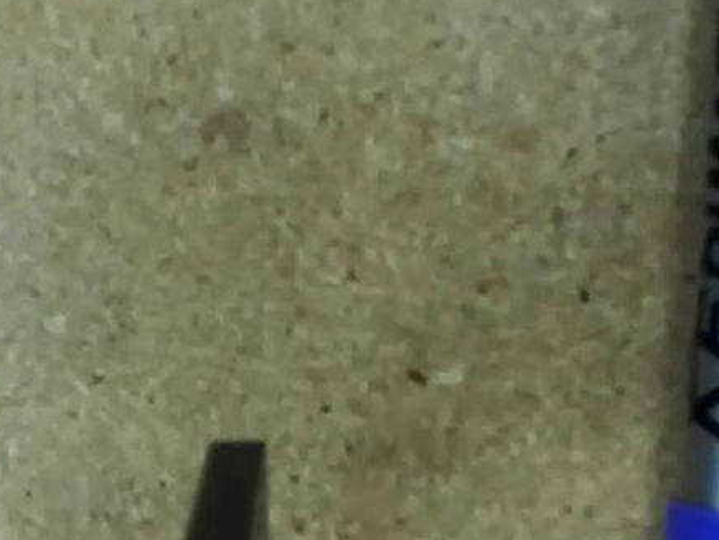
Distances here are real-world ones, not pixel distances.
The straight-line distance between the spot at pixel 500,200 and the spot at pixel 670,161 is 3 cm.
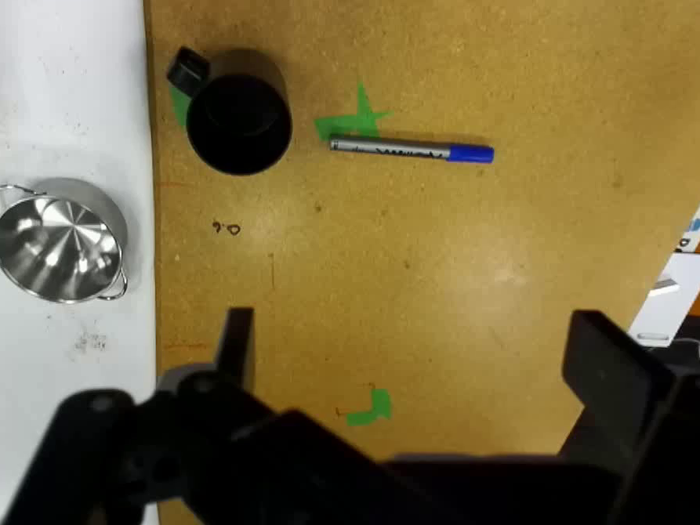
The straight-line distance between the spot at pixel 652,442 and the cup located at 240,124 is 47 cm.
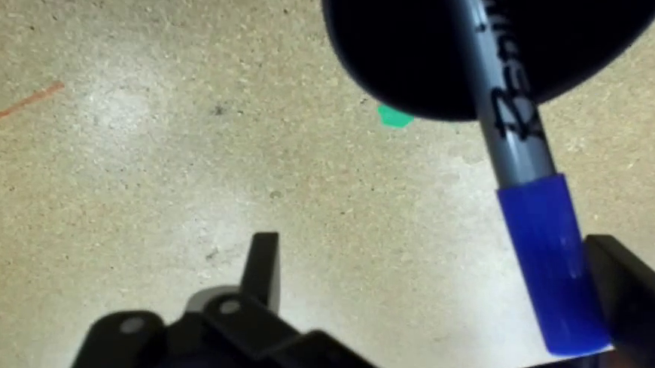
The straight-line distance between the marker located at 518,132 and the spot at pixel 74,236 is 31 cm.
